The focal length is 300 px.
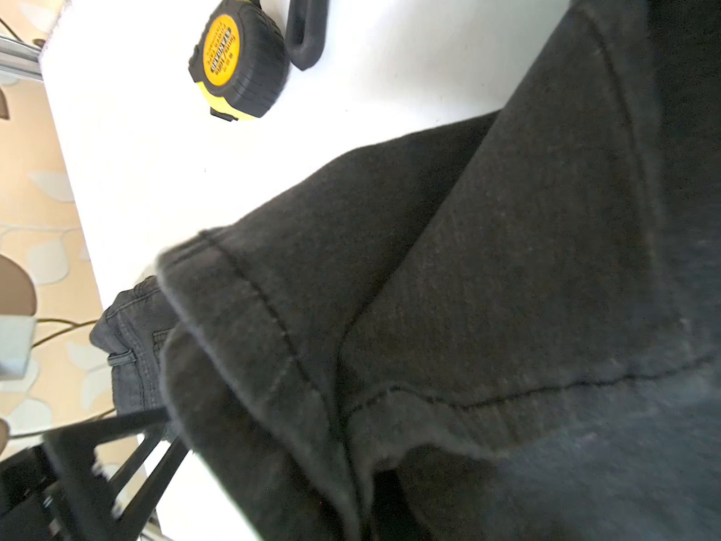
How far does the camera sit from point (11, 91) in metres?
0.430

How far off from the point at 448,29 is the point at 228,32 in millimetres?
136

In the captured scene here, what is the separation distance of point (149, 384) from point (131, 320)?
6.9 centimetres

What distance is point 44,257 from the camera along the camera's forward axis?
0.465m

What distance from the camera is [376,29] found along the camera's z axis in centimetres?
18.0

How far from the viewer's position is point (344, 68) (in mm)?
193

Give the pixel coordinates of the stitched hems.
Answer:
(226, 300)

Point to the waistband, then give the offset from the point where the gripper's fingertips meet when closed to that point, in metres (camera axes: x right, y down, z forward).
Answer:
[128, 346], offset (-0.253, 0.031, 0.230)

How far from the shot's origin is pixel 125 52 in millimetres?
306

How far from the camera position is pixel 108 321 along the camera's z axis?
322mm

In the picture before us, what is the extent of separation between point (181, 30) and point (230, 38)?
0.123 m

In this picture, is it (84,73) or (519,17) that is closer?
(519,17)

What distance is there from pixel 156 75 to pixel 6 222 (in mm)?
385

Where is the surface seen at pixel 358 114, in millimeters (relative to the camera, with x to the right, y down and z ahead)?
(-2, -94, 194)

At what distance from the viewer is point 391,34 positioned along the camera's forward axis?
0.578 feet

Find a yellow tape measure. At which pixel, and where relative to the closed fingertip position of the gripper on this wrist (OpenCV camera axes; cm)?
(239,61), offset (-7.1, -17.4, 9.2)

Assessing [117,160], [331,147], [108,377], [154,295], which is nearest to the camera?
[331,147]

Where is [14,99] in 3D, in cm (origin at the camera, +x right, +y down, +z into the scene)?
(-53.7, -24.7, 43.3)

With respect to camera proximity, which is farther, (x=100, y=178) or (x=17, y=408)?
(x=17, y=408)

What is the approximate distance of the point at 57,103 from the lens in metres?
0.399
